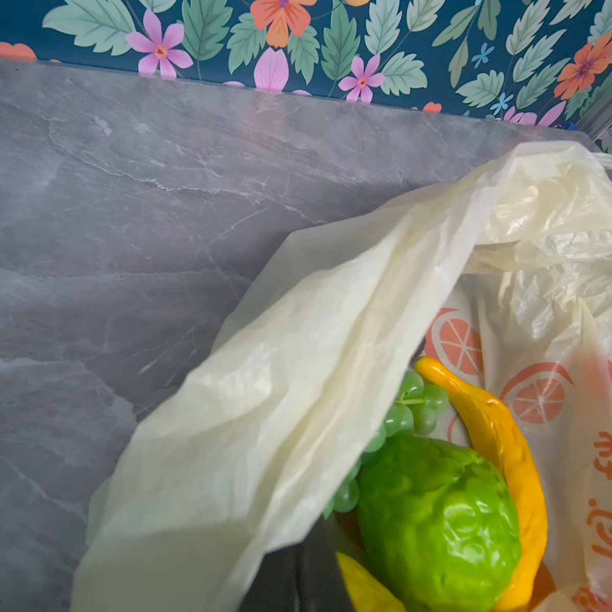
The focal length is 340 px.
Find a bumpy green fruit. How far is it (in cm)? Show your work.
Position in the image: (436, 511)
Opposite edges: (359, 523), (518, 523)
Apparent size = 518 - 359 = 159 px
Physical size ~ 6.6 cm
Depth = focal length * physical size / apparent size = 340 * 6.6 / 159 = 14.1 cm
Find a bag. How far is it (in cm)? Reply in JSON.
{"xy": [357, 296], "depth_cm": 9.6}
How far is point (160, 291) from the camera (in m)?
0.230
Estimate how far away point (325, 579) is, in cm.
6.3
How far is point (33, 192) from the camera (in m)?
0.242
